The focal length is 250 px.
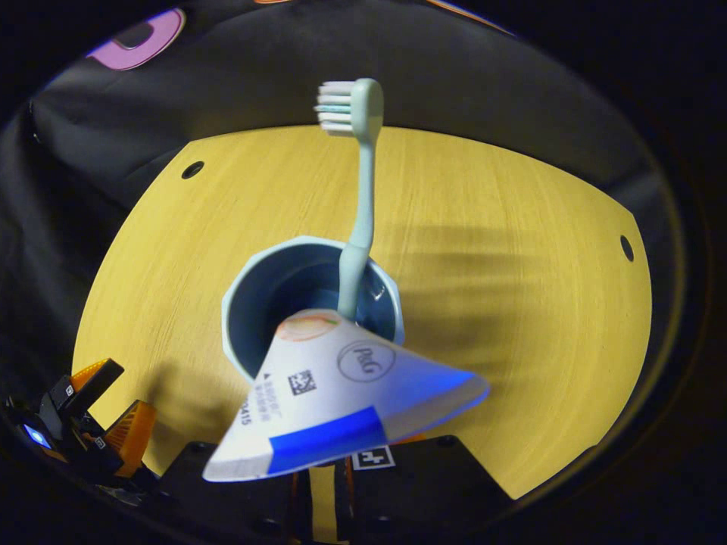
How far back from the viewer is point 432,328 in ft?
0.58

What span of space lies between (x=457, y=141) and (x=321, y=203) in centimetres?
21.6

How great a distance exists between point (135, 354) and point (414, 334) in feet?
0.94

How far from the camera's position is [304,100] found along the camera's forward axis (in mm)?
265

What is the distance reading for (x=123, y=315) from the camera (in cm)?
18.1

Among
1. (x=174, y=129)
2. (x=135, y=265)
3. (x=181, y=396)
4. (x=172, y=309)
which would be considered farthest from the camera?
(x=174, y=129)

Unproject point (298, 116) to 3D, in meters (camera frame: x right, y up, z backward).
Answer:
(-0.084, 0.273, -0.292)

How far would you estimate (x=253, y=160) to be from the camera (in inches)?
10.59

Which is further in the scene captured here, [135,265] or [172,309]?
[135,265]

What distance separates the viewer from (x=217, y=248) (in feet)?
0.69

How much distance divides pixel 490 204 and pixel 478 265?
0.276 feet

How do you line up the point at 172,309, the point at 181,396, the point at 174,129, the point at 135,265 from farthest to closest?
the point at 174,129, the point at 135,265, the point at 172,309, the point at 181,396

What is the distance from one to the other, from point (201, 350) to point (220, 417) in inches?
2.81

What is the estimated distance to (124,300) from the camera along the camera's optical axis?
7.47 inches

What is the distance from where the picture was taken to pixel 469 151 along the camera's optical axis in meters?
0.26

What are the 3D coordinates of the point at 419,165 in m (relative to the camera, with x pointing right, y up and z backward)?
(0.069, 0.135, -0.245)

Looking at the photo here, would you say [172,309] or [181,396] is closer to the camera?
[181,396]

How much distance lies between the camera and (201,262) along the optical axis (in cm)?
20.6

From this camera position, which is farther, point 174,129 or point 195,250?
point 174,129

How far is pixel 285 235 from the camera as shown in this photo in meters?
0.21

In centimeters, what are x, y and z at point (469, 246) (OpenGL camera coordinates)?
(9.6, 2.6, -20.3)

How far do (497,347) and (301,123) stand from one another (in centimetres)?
40.5

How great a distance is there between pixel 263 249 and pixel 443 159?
23.2cm
